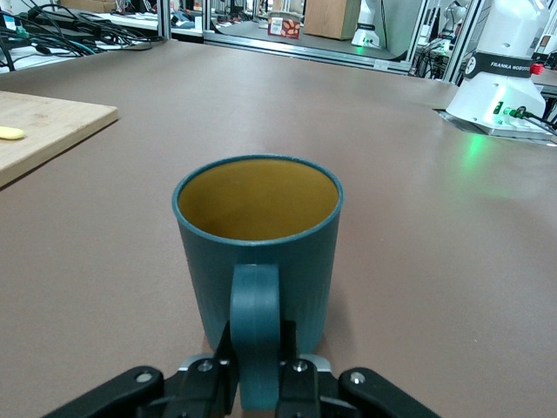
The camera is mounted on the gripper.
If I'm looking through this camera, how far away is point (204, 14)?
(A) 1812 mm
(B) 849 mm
A
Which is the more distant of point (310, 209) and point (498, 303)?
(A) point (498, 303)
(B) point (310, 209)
A
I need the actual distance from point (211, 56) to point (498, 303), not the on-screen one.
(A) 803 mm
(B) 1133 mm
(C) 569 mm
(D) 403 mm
B
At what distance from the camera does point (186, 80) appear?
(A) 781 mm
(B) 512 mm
A
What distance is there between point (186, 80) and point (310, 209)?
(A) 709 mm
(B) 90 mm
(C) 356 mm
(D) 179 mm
A
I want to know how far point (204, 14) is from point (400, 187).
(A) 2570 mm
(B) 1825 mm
B
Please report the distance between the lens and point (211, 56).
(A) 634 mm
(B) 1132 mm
B
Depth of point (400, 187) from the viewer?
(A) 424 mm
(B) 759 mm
A
